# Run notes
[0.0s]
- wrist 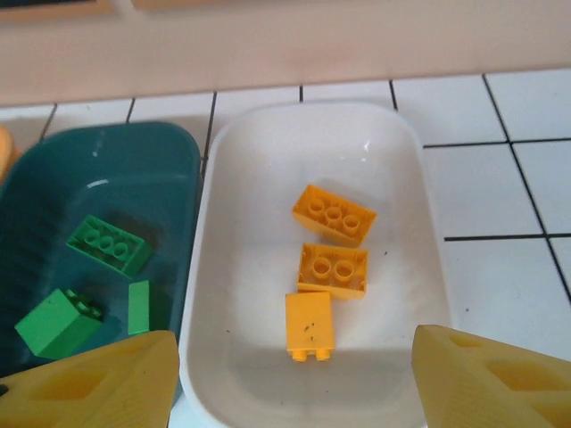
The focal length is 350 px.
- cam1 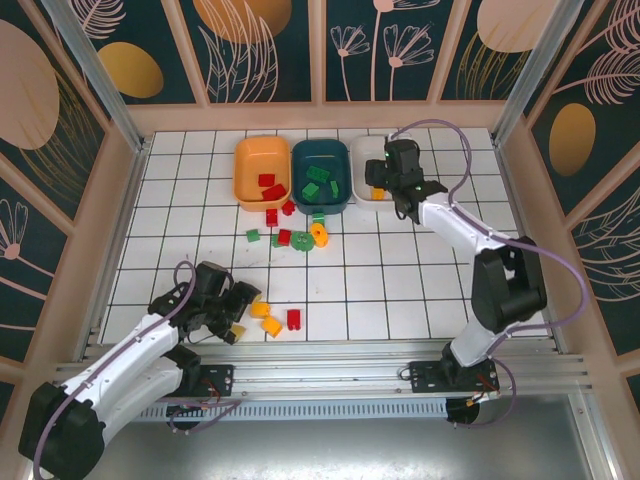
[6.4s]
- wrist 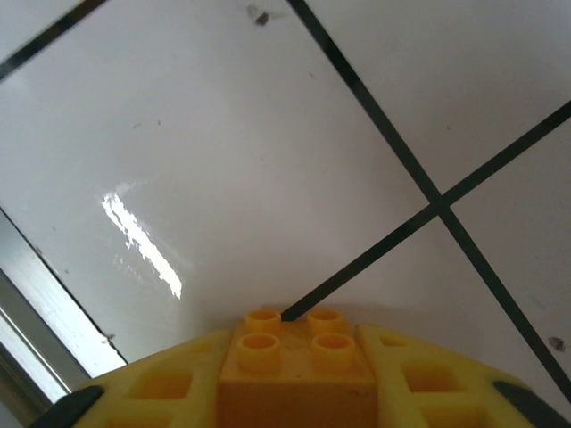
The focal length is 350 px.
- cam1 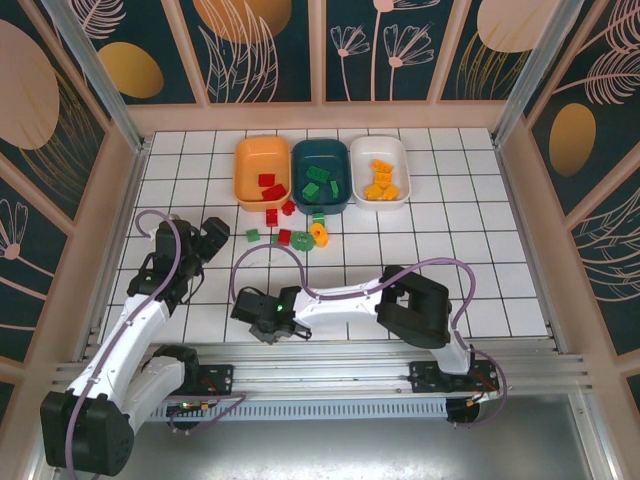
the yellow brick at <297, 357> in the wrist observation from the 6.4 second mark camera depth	3 inches
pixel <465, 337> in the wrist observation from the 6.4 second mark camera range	4 inches
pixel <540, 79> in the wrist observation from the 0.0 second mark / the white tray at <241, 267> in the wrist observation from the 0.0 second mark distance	15 inches
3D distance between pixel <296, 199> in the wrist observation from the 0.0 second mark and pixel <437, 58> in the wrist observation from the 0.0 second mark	9 inches
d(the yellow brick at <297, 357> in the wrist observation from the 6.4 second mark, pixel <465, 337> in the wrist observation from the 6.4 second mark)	2 inches
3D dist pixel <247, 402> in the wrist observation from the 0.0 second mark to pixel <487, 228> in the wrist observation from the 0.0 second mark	9 inches
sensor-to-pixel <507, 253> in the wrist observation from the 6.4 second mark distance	4 inches
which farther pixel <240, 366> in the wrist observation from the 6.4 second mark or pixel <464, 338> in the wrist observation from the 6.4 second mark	pixel <464, 338> in the wrist observation from the 6.4 second mark
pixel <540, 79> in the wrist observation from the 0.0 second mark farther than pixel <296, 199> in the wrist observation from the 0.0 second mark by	2 inches
